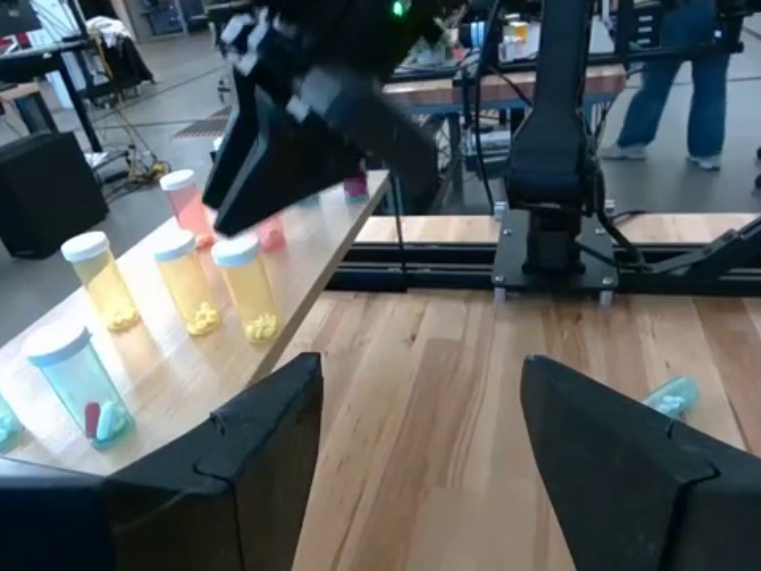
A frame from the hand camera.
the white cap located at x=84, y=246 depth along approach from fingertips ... 201 millimetres
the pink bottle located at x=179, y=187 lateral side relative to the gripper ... Left
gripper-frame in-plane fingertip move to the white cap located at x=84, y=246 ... 192 millimetres left / 25 millimetres down
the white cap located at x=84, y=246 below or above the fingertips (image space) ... Above
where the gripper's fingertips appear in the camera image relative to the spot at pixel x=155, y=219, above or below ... Below
